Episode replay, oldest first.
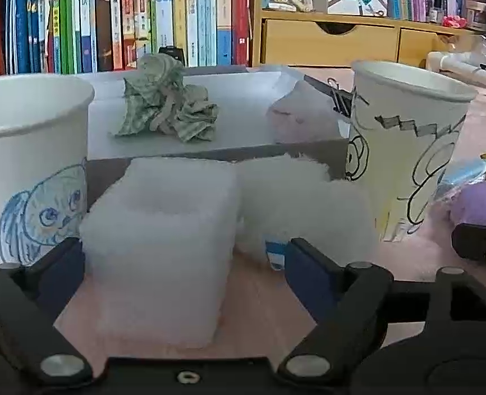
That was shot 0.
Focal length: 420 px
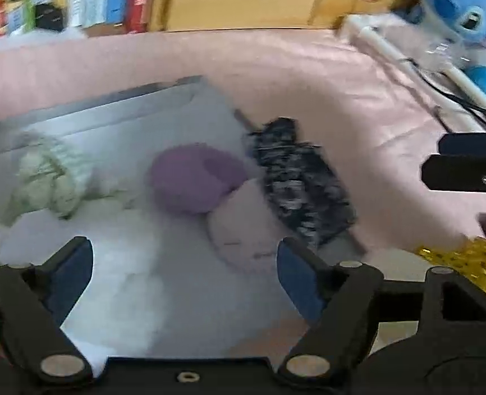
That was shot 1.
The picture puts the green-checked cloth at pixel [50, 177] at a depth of 22.9 centimeters.
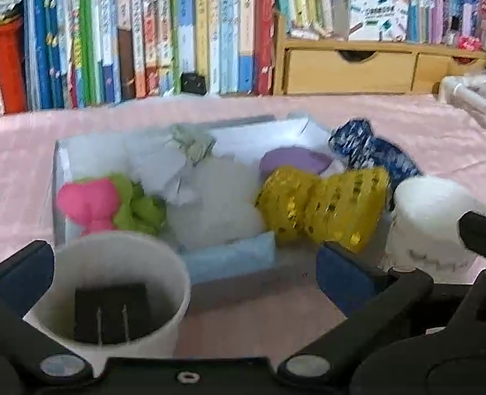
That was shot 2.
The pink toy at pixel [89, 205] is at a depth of 26.9 centimeters.
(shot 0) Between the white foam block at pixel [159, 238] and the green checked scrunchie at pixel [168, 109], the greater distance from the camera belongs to the green checked scrunchie.
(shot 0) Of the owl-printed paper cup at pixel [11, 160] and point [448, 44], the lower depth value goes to the owl-printed paper cup at pixel [11, 160].
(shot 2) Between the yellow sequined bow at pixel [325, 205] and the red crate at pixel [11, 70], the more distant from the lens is the red crate.
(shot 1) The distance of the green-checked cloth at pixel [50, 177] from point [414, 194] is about 34.7 centimeters.
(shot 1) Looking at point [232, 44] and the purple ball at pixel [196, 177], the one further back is point [232, 44].
